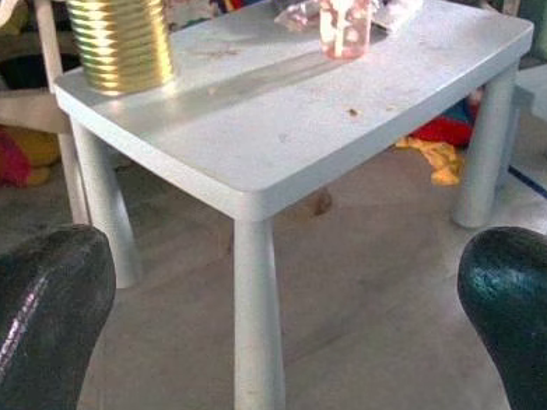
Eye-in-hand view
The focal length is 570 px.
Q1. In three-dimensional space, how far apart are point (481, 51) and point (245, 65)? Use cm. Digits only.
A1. 38.9

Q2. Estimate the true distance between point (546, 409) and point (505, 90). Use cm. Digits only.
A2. 109.4

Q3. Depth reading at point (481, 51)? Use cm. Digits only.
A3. 94.8

